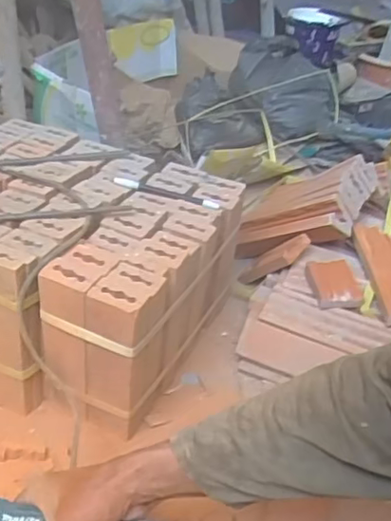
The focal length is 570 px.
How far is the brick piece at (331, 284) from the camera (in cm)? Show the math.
Edge pixels: (308, 284), (359, 284)
Real size: about 7.6 cm
Size in the image = 359 - 308 = 51 px
Depth = focal length * real size / size in the image = 570 * 7.6 / 51 = 84.9 cm
